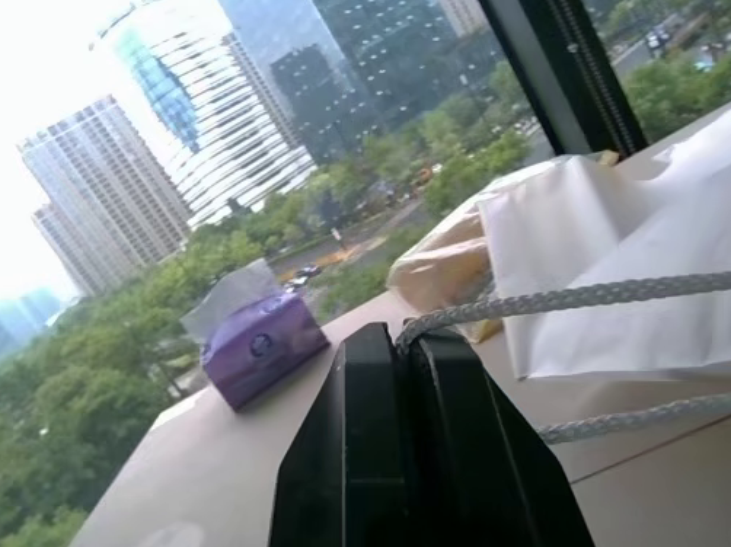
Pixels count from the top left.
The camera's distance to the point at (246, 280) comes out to 626 mm.
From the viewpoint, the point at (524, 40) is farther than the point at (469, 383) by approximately 963 mm.
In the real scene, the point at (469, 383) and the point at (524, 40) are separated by 1084 mm, point to point.
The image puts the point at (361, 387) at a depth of 72 mm.
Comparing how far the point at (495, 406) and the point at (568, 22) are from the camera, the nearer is the point at (495, 406).
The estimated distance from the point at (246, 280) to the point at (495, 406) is 575 mm.
